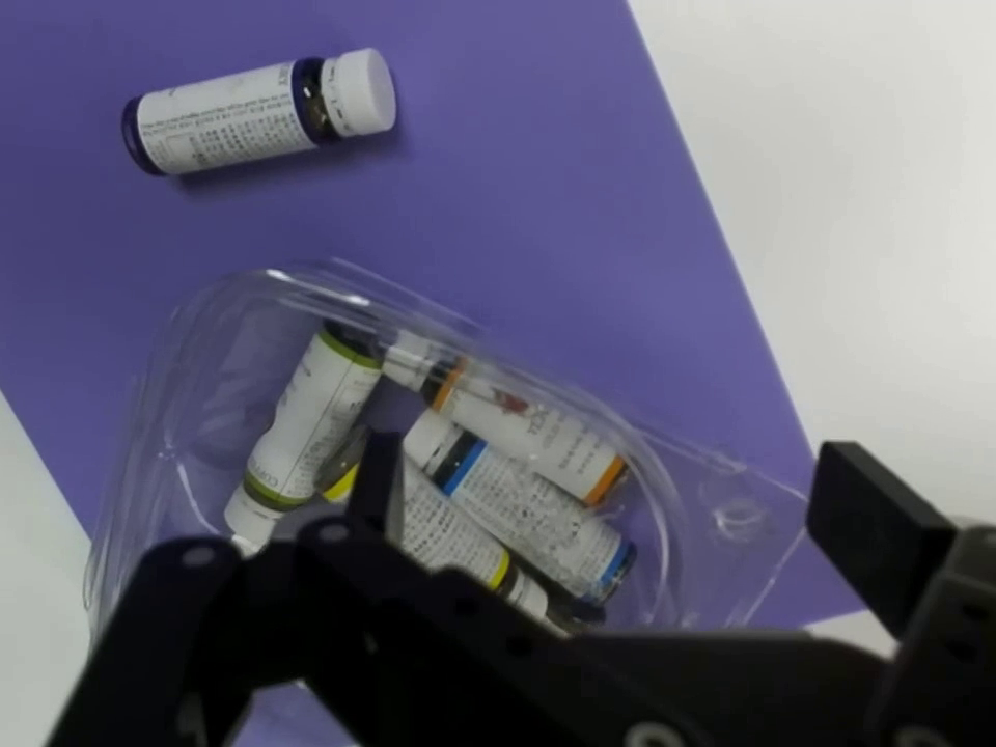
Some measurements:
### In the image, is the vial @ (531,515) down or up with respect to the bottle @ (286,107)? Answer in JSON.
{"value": "down"}

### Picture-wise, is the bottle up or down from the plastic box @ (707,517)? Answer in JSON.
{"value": "up"}

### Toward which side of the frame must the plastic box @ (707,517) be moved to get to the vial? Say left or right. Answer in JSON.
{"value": "left"}

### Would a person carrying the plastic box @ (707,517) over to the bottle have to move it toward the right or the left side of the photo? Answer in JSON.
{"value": "left"}

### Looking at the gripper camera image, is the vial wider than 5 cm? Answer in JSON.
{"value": false}

